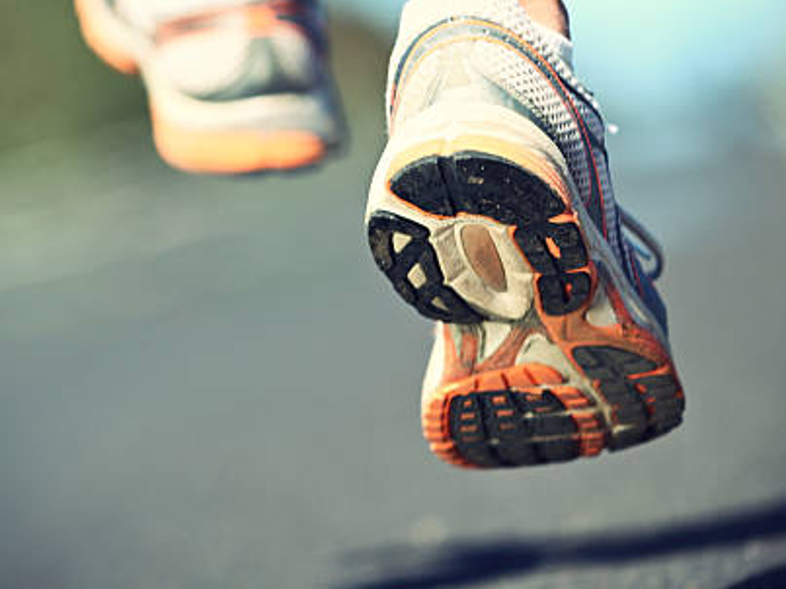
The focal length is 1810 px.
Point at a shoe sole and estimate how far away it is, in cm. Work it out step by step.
Pixel: (556, 311)
Edges: (424, 147), (603, 447)
Apparent size = √((603 - 424)² + (447 - 147)²) = 349 px
True size ≈ 15.8 cm
Distance from the camera = focal length · true size / apparent size = 1810 · 15.8 / 349 = 81.9 cm
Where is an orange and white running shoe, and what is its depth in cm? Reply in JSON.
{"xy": [515, 240], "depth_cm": 78.8}
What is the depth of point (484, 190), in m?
0.782
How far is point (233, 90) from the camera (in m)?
1.149
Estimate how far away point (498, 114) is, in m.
0.791
